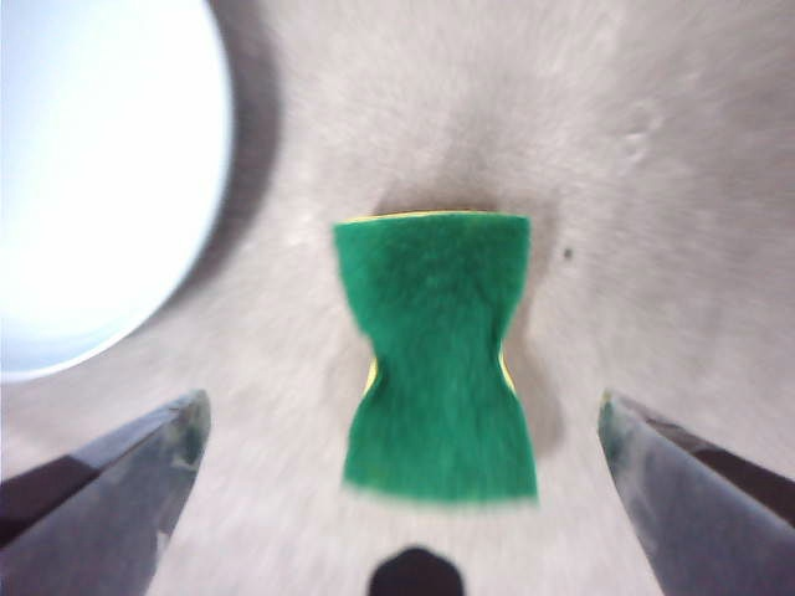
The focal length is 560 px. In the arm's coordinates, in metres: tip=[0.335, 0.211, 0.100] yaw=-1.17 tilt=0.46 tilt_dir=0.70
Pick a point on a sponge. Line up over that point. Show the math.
Sponge: at (437, 354)
Going straight down, the gripper lands at: (431, 382)
Offset right in the image: about 0.002 m
Offset up in the image: about 0.010 m
Image right, in the arm's axes = (cos(yaw), sin(yaw)) = (cos(-1.17), sin(-1.17)) = (0.390, -0.921)
Image up, in the arm's axes = (-sin(yaw), cos(yaw)) = (0.921, 0.390)
Move = offset right * image right + offset up * image up = 0.002 * (0.390, -0.921) + 0.010 * (0.921, 0.390) = (0.010, 0.002) m
Target = tip + move = (0.335, 0.211) + (0.010, 0.002) = (0.345, 0.213) m
Distance to move = sqrt(0.010^2 + 0.002^2) = 0.010 m
Lined up before the move (within 0.02 m)? 0.010 < 0.02, so yes
